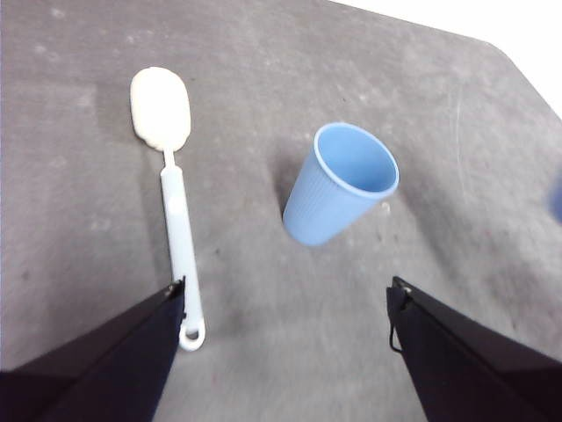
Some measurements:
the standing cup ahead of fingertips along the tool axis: 7 inches.
